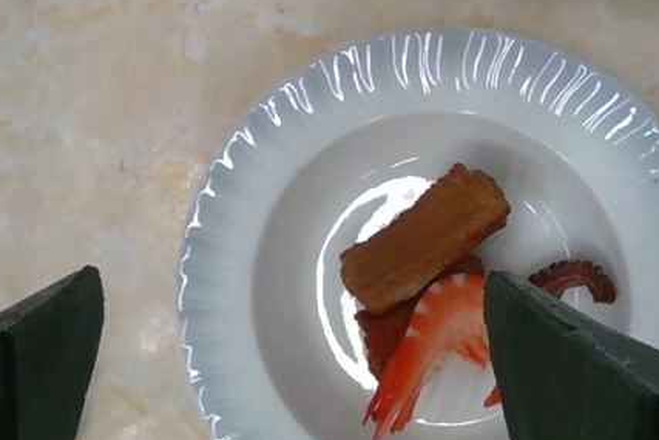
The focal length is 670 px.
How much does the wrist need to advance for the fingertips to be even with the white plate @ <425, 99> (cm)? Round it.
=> about 12 cm
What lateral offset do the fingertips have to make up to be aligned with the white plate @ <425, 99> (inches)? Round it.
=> right by 2 in
